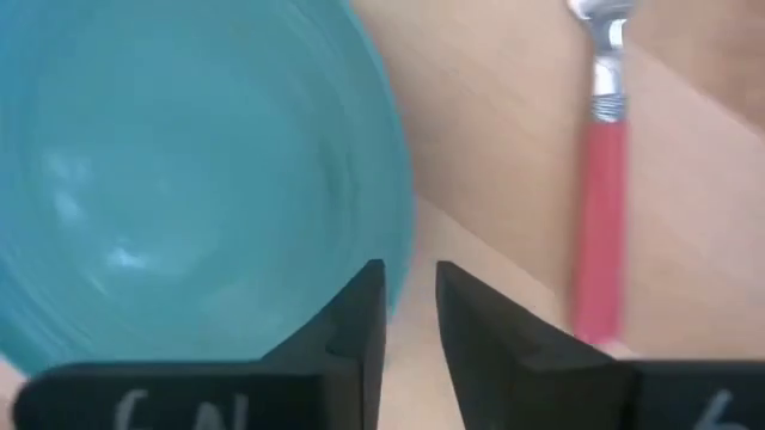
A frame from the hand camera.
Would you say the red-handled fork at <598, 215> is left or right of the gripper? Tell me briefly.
Horizontally, the red-handled fork at <598, 215> is offset from the gripper to the right.

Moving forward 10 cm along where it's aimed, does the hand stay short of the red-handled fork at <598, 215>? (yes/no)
no

